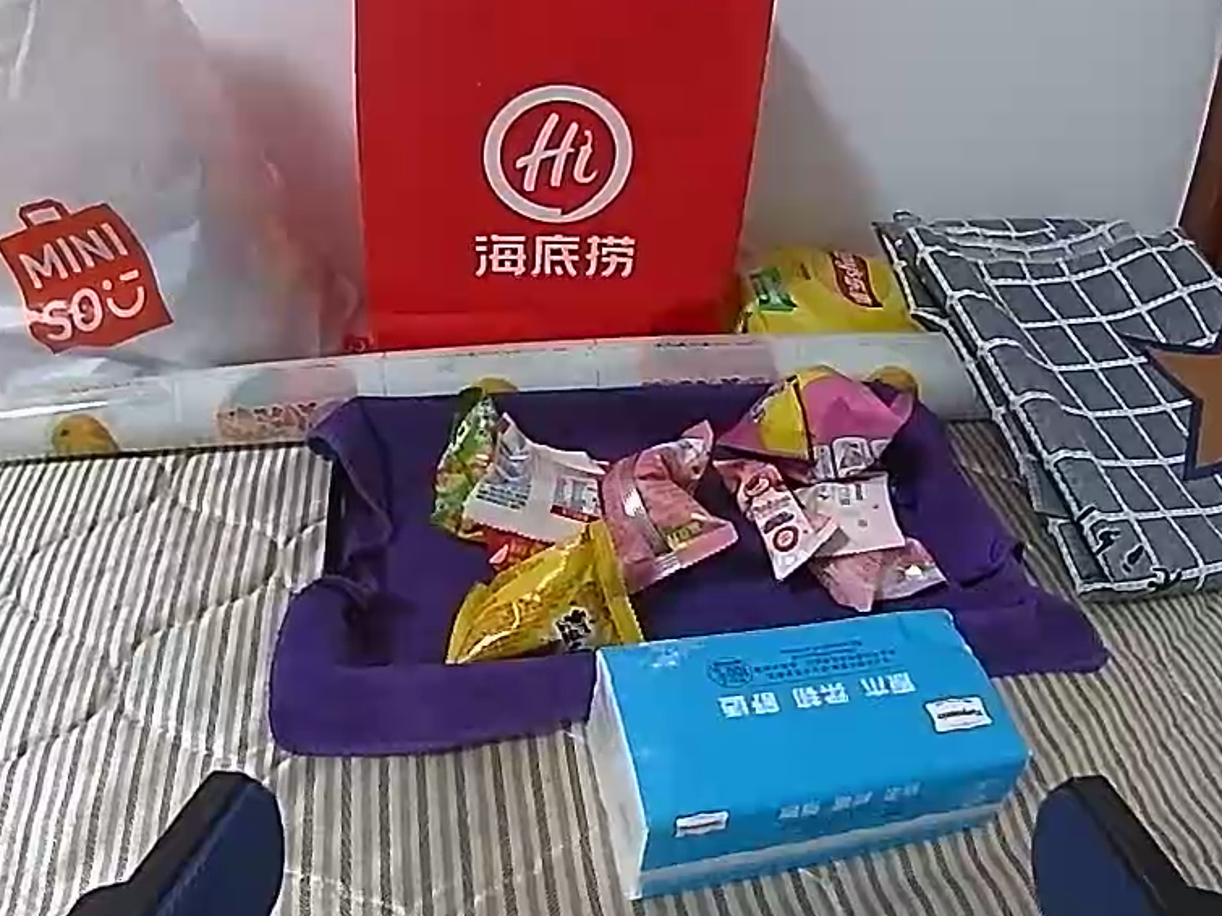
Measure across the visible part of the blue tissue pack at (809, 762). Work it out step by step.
Physical size: about 9.1 cm
Edges: (783, 629), (829, 858)
Apparent size = sqrt((829 - 783)^2 + (858 - 629)^2) = 234 px
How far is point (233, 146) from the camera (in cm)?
49.9
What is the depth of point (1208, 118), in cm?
71.8
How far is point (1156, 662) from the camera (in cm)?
48.2
